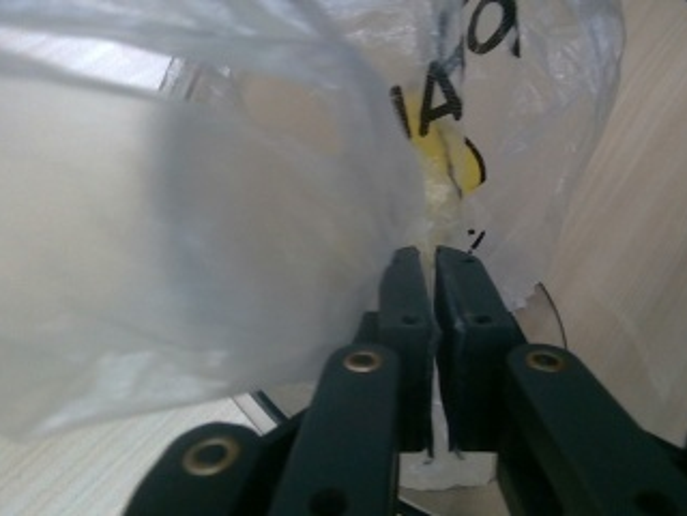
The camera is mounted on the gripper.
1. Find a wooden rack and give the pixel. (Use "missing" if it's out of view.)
missing
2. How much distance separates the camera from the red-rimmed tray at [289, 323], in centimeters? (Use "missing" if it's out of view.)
missing
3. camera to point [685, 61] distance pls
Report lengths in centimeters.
34.0 centimetres
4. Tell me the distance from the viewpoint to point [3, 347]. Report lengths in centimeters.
24.3 centimetres
